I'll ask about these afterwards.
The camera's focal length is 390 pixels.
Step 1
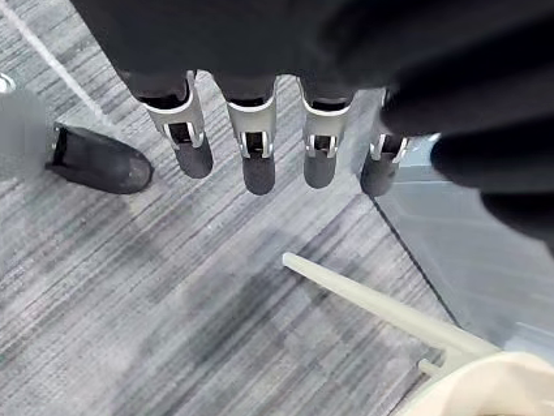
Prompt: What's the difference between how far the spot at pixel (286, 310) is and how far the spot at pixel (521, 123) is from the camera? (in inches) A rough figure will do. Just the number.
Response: 24

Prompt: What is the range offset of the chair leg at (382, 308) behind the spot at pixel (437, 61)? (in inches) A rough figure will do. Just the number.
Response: 14

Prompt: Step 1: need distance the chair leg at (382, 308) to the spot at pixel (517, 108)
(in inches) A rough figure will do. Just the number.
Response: 16

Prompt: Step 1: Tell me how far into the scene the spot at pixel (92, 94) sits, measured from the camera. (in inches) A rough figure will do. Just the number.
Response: 23

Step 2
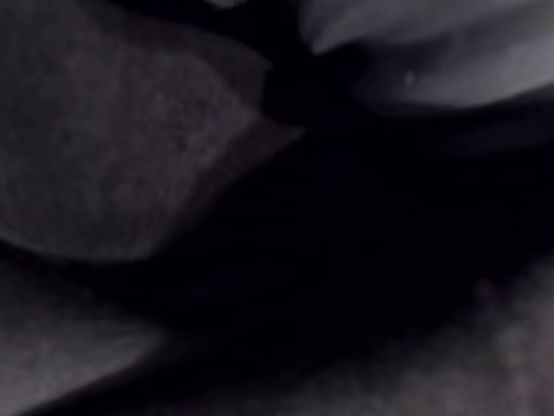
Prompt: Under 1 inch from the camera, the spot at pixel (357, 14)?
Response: Nope.

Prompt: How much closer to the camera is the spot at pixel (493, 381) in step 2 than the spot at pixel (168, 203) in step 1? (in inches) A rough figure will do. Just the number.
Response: 22

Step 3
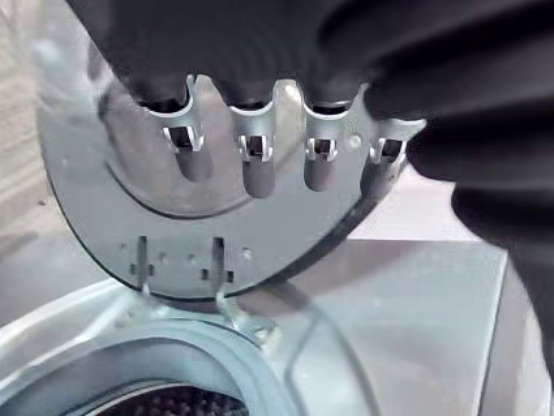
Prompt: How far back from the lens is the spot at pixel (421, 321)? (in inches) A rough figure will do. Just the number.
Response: 9

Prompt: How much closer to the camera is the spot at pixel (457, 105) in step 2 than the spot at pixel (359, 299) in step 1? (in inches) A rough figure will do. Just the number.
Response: 16

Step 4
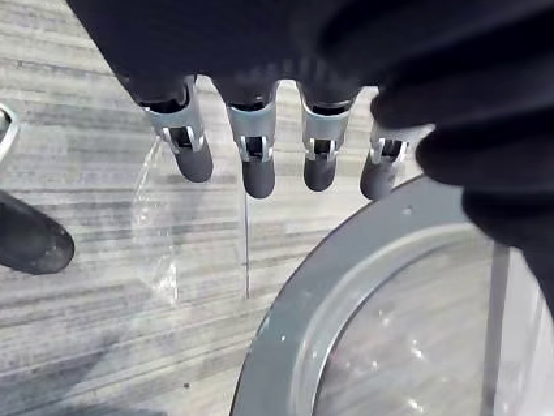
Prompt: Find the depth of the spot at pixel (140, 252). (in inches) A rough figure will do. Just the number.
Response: 23

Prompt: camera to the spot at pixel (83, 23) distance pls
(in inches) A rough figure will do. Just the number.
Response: 3

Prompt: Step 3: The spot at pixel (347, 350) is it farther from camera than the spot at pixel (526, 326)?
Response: Yep.

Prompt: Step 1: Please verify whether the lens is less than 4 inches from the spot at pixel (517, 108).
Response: Yep.

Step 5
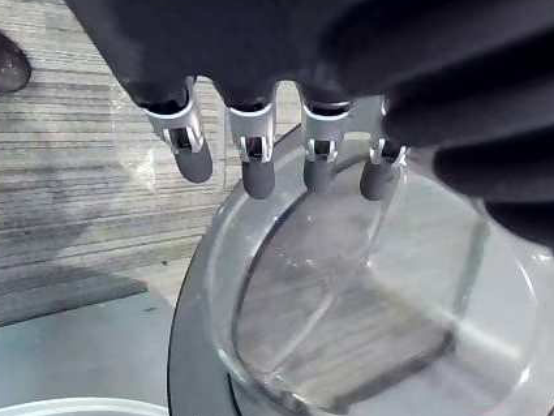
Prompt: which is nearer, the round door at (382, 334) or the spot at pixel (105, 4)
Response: spot at pixel (105, 4)

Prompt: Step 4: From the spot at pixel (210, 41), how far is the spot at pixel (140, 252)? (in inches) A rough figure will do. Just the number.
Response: 21

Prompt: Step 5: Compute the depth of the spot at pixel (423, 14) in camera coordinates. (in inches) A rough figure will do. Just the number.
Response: 2

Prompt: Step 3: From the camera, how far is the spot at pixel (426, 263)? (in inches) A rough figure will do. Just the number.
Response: 11

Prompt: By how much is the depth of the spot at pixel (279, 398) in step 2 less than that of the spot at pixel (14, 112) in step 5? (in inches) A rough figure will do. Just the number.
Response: 20

